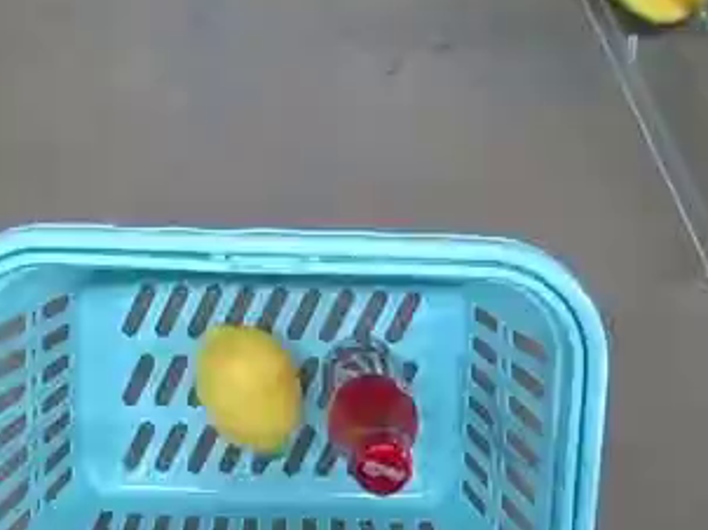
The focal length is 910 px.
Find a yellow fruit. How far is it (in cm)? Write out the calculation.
Pixel: (244, 376)
Opposite edges: (249, 327), (249, 446)
Span in the image = 446 - 327 = 119 px
True span ~ 7.4 cm
Depth = focal length * true span / span in the image = 910 * 7.4 / 119 = 56.6 cm
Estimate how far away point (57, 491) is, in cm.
57.8
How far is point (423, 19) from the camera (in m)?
0.571
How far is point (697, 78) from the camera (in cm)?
57.3
